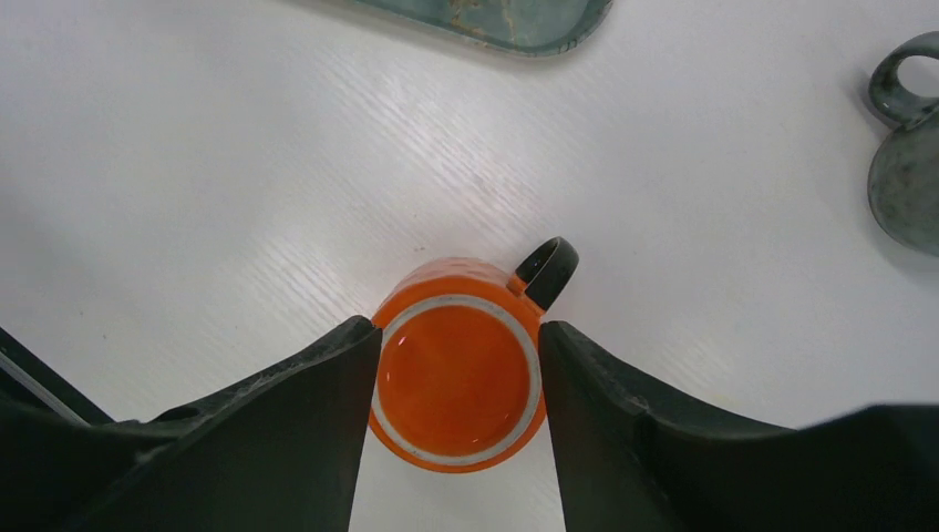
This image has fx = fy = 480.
Input: Which side of the handle seen at (x=908, y=108) is the mug seen at (x=457, y=403) on, right or left?
A) left
B) right
Output: A
Input: Would shifting the handle seen at (x=908, y=108) a little to the right in the picture bring it closer to the mug seen at (x=457, y=403) there?
A) no
B) yes
Output: A
Input: If a point cloud filter discards everything nearer than a cutoff distance, which of the handle seen at (x=908, y=108) or the mug seen at (x=457, y=403) could survive while the other is cut?
A) the mug
B) the handle
Output: B
